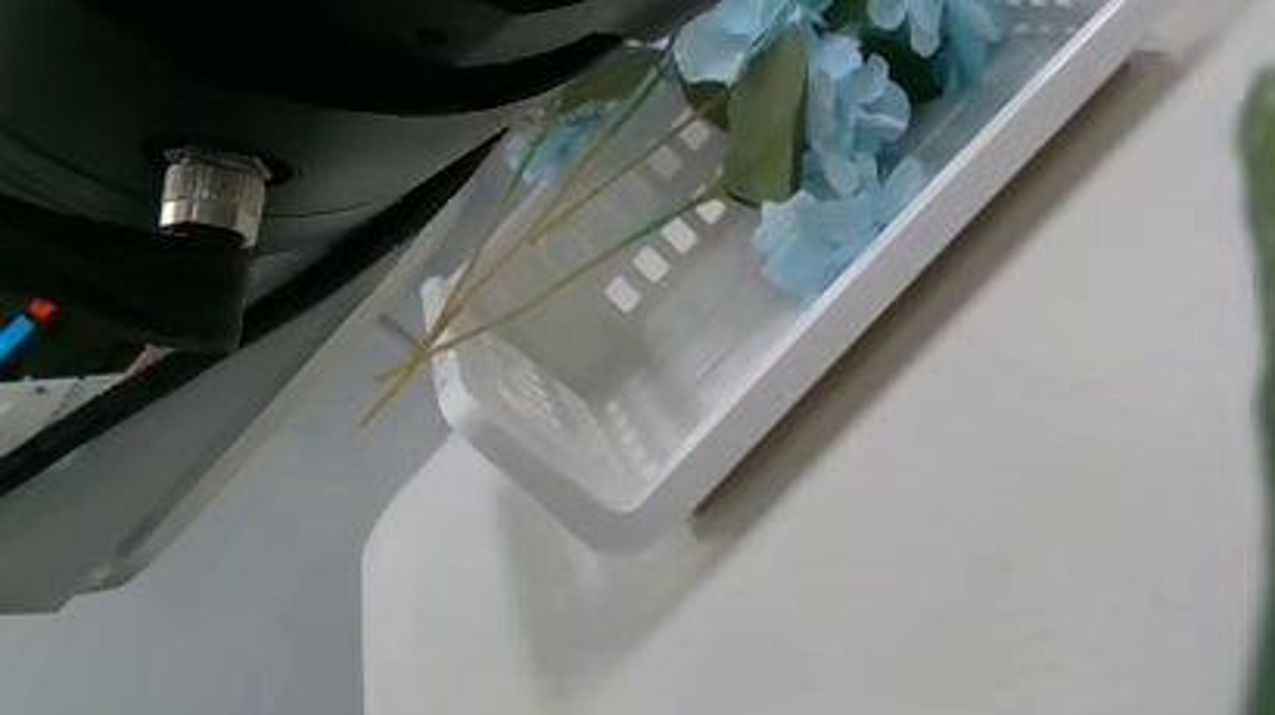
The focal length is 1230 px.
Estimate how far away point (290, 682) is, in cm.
244.8
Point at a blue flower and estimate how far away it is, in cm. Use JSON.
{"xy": [853, 110], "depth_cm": 56.9}
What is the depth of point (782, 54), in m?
0.555
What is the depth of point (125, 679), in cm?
234.2
